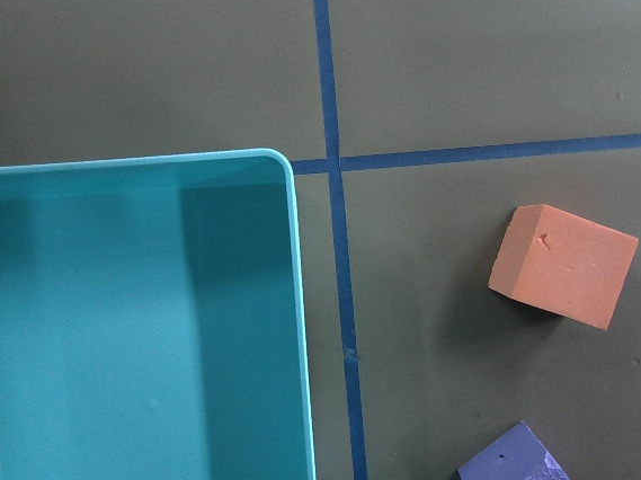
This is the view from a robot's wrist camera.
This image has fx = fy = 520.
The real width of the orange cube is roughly 3.1 inches.
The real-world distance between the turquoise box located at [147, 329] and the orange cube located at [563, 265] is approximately 11.1 inches.
